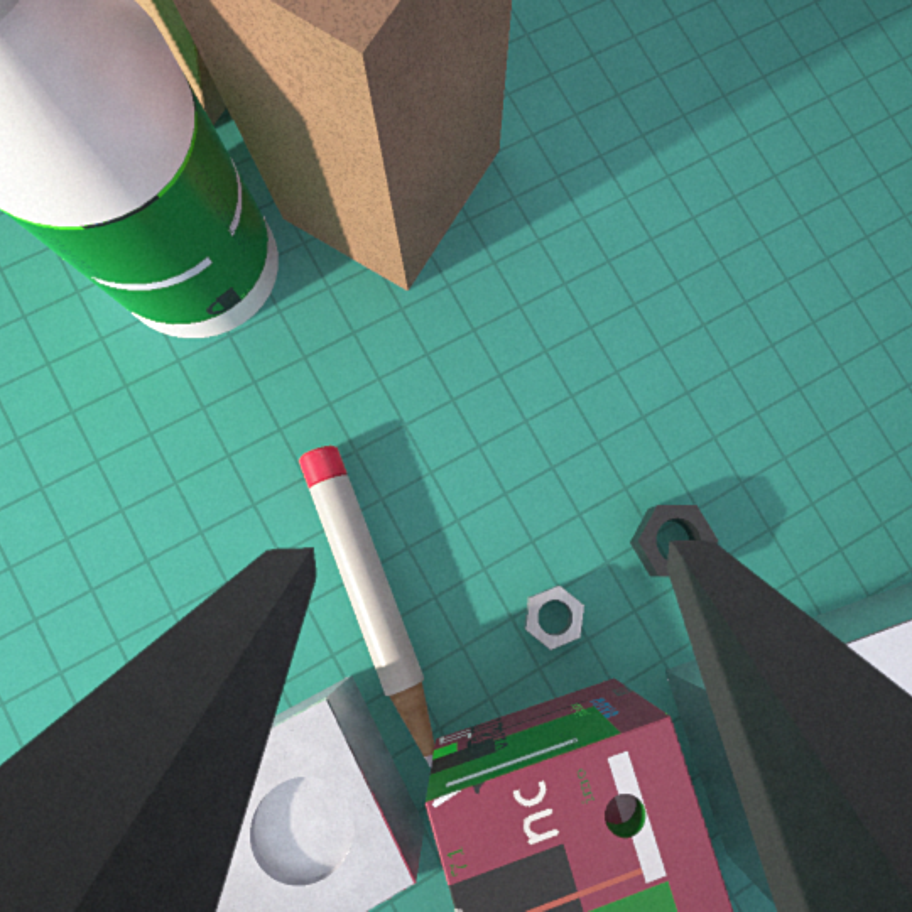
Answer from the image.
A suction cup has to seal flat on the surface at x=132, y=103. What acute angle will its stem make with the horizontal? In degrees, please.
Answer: approximately 30 deg
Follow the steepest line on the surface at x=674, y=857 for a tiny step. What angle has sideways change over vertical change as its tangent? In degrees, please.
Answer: approximately 90 deg
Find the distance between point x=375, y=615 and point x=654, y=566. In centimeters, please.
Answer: approximately 9.9 cm
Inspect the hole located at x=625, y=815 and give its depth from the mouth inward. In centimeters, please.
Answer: approximately 1.1 cm
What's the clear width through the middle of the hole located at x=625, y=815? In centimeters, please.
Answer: approximately 1.1 cm
